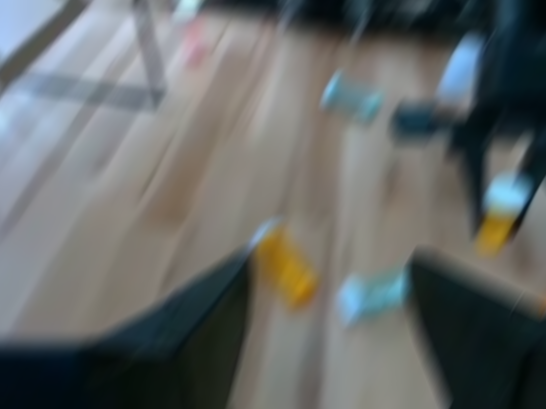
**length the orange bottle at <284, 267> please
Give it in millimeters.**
69

